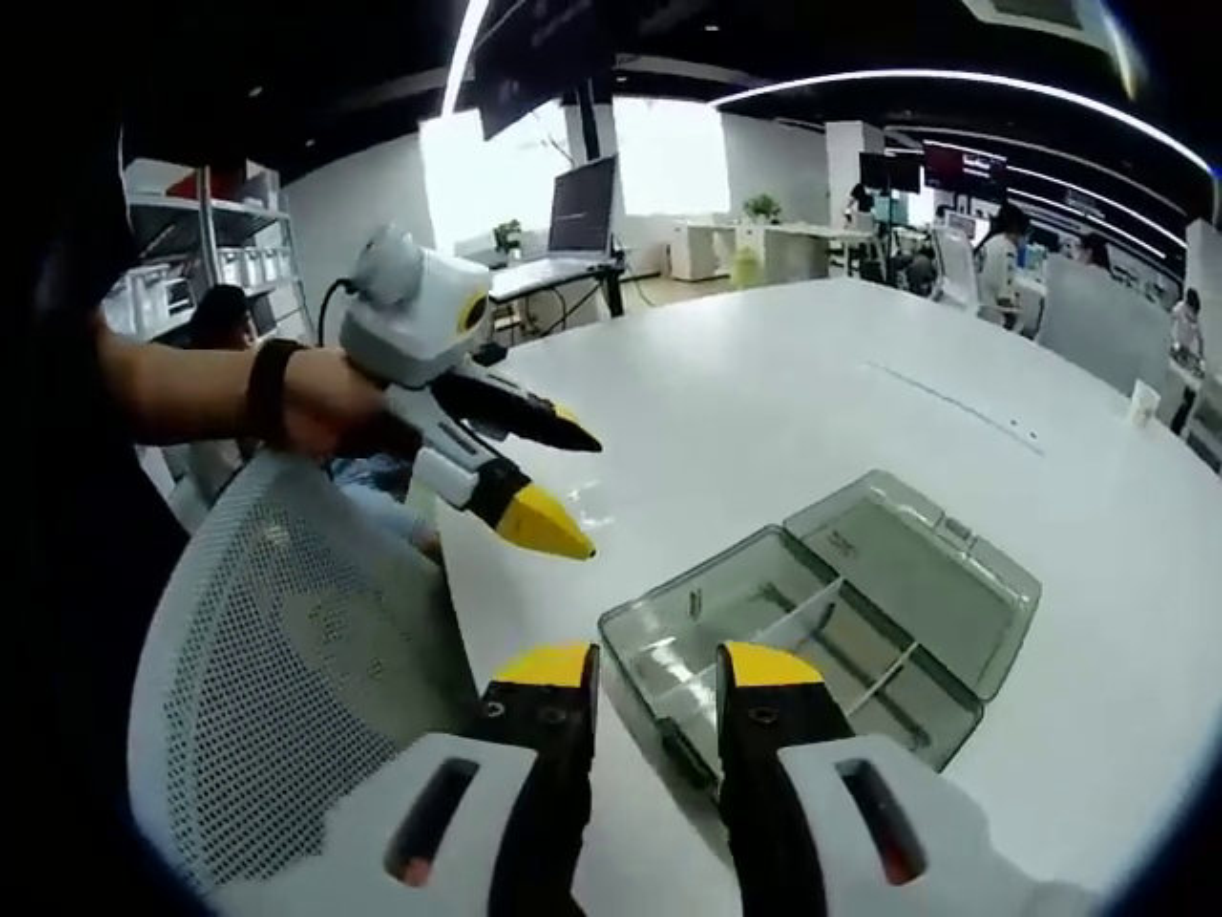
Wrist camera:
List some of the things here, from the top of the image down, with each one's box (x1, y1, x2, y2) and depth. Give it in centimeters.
- black computer monitor: [859, 153, 920, 193], 260.9 cm
- laptop: [491, 157, 617, 302], 83.6 cm
- black computer monitor: [548, 157, 617, 254], 78.7 cm
- green potted plant: [743, 193, 781, 224], 370.0 cm
- green potted plant: [493, 220, 521, 258], 241.2 cm
- white desk: [670, 222, 737, 281], 426.7 cm
- gray mesh chair: [932, 225, 981, 315], 152.0 cm

